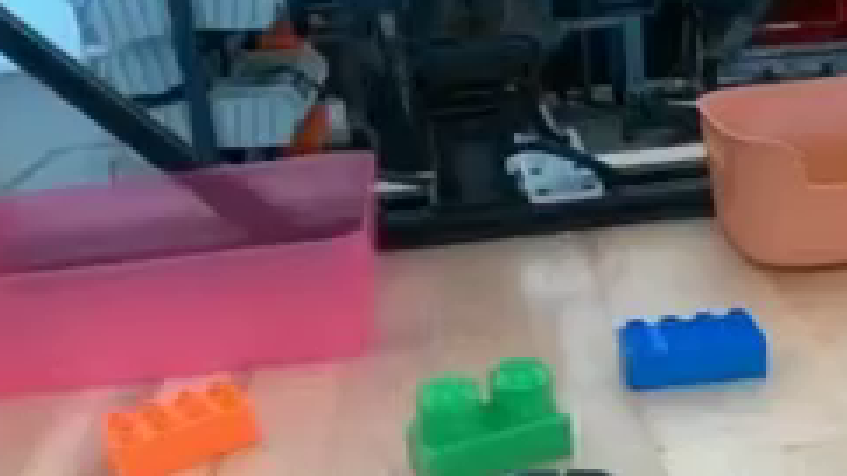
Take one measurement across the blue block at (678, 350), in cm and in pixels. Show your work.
True size ≈ 6.3 cm
Opposite edges: (621, 357), (763, 342)
Size in the image = √((763 − 621)² + (357 − 342)²) = 143 px
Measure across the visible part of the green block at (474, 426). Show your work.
True size ≈ 6.2 cm
Opposite edges: (407, 443), (556, 406)
Size in the image = √((556 − 407)² + (443 − 406)²) = 154 px
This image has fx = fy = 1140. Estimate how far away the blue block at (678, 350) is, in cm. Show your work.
Depth = focal length × true size ÷ size in the image = 1140 × 6.3 ÷ 143 = 50.2 cm
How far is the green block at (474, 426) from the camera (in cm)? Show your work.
Depth = focal length × true size ÷ size in the image = 1140 × 6.2 ÷ 154 = 45.9 cm
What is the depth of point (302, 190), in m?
0.72
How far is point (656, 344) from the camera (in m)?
0.51
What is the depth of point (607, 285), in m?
0.64
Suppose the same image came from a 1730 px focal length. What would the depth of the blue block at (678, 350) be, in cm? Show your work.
Depth = focal length × true size ÷ size in the image = 1730 × 6.3 ÷ 143 = 76.2 cm
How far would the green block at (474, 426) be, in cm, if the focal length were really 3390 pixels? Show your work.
Depth = focal length × true size ÷ size in the image = 3390 × 6.2 ÷ 154 = 136.5 cm
